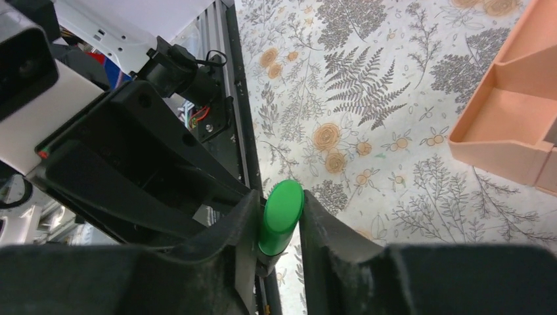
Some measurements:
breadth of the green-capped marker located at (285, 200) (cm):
1.4
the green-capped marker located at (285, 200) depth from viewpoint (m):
0.123
